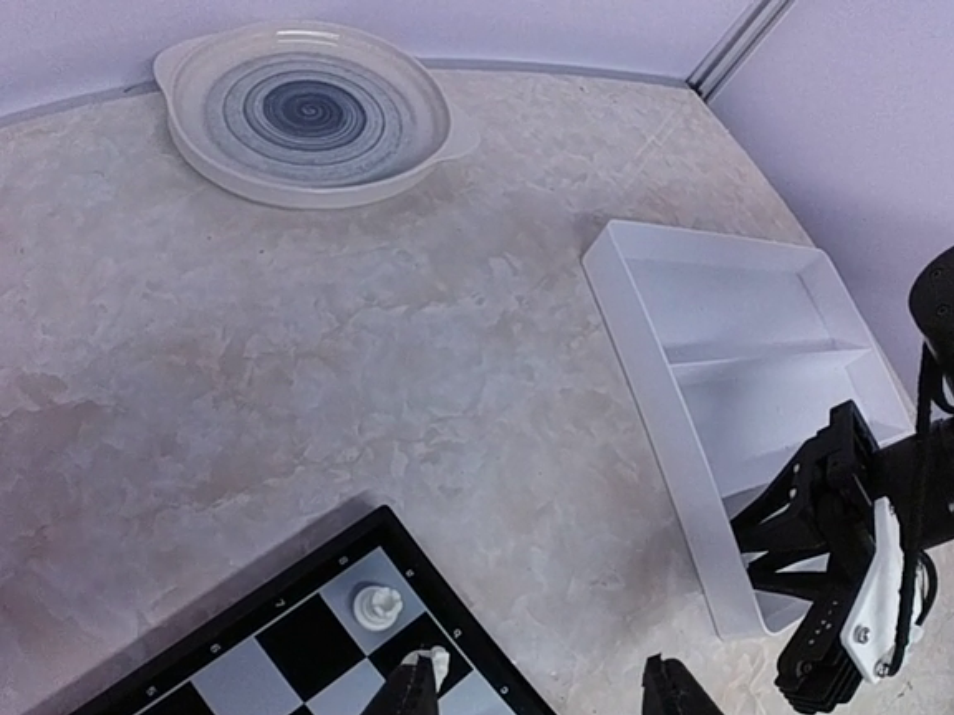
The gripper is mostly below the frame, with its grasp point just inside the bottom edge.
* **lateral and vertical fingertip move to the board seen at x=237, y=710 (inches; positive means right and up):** -4.3, -3.7
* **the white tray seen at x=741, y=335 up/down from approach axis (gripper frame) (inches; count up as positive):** -2.2
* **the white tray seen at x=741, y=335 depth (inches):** 16.7
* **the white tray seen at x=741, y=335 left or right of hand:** right
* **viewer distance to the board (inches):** 6.9
